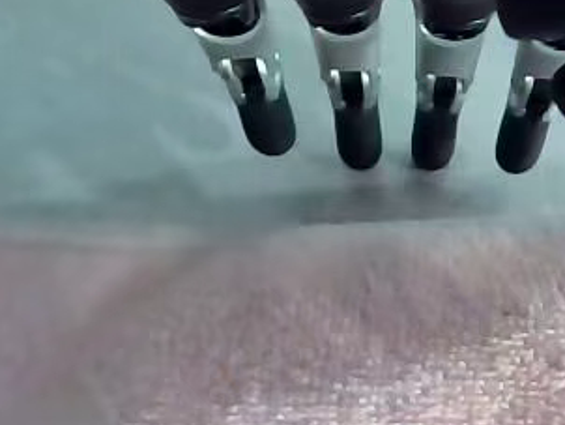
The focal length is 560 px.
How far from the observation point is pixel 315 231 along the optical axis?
142 mm

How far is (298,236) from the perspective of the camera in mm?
145

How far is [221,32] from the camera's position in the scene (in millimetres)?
120

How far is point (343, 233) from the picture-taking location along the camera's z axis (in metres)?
0.137

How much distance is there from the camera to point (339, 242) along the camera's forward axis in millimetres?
138

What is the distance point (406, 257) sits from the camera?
0.433 ft

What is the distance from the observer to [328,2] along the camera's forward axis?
0.344 ft
